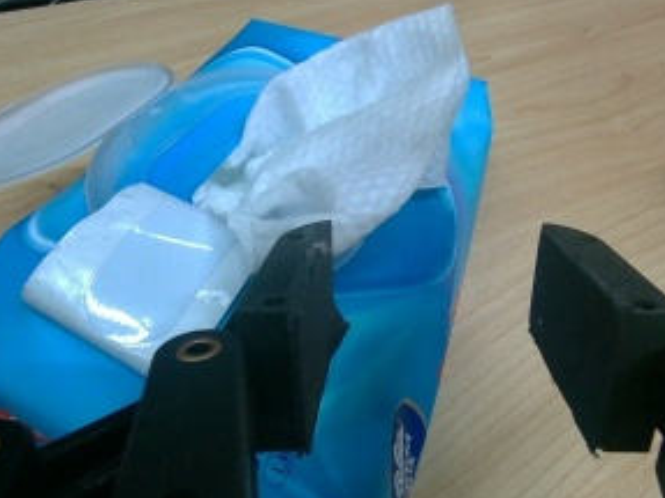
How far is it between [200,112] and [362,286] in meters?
0.08

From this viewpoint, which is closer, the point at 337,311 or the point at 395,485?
the point at 337,311

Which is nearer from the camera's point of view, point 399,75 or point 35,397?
point 35,397

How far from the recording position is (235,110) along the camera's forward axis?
0.17m

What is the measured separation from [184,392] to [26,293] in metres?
0.07

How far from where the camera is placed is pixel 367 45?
0.15 metres

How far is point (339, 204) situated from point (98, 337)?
5.9 cm

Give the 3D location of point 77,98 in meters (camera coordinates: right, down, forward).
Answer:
(-0.090, -0.054, 0.188)

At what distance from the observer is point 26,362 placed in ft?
0.37

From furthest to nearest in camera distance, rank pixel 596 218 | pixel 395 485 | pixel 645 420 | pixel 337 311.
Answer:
pixel 596 218, pixel 395 485, pixel 337 311, pixel 645 420

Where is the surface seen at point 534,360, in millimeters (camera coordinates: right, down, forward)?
(78, 43, 186)

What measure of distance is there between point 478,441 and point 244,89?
0.15 metres

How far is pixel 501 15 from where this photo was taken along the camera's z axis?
36.9cm

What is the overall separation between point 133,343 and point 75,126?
96 mm

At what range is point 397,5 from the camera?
0.38m

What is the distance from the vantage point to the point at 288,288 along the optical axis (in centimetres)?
7.8

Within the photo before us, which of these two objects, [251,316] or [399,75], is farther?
[399,75]

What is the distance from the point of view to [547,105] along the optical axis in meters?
0.29

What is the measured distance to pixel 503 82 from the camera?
12.20 inches

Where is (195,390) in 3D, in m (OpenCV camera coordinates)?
(-0.017, 0.017, 0.064)

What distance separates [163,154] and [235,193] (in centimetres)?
3.2

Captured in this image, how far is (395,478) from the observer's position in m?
0.13

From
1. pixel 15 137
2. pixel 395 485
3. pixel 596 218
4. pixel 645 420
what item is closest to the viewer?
pixel 645 420
